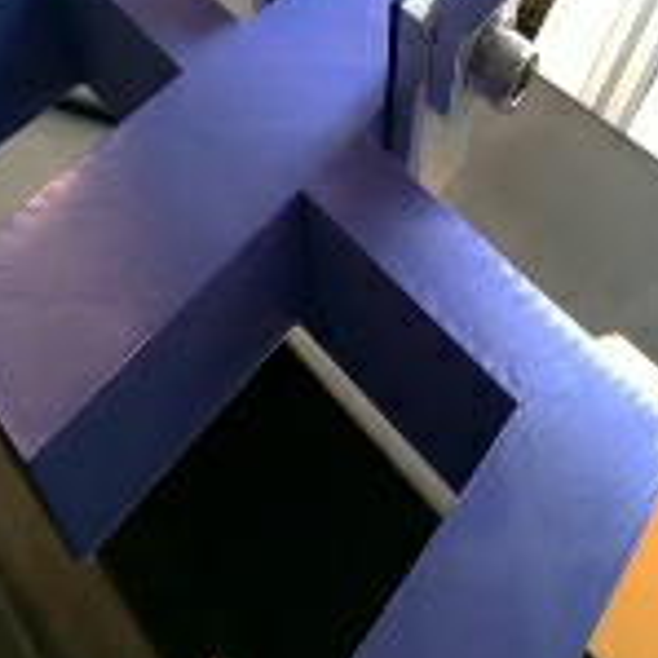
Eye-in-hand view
[INFO] the point at (563, 143) observed depth: 0.545 metres
[INFO] which farther the point at (33, 408) or the point at (395, 355): the point at (395, 355)
[INFO] camera range to the point at (90, 536): 0.106 metres
[INFO] point-to-point distance the point at (90, 536)–the point at (117, 479): 0.008 metres
